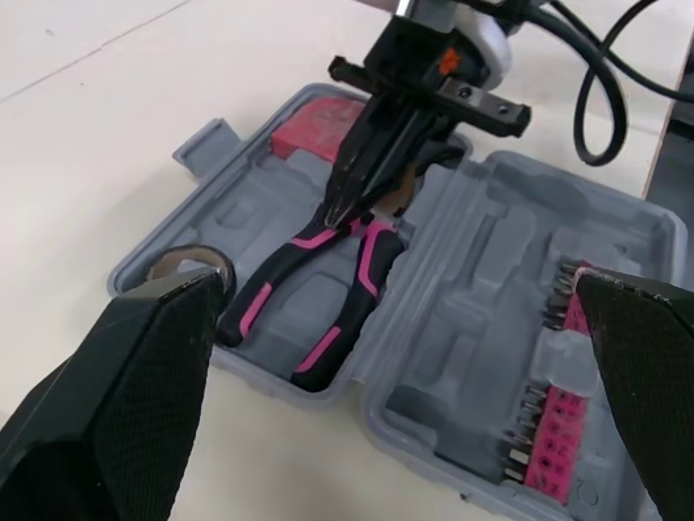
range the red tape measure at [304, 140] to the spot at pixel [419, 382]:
160 mm.
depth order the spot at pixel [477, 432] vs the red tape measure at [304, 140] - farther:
The red tape measure at [304, 140].
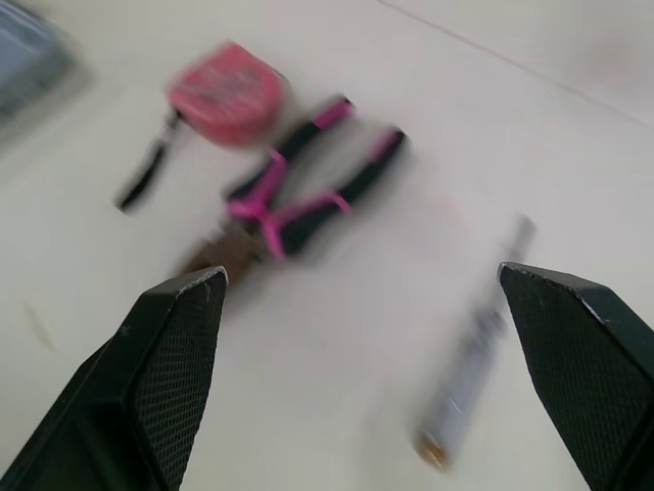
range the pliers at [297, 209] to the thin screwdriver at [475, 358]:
102 mm.
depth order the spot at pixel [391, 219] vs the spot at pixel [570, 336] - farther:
The spot at pixel [391, 219].
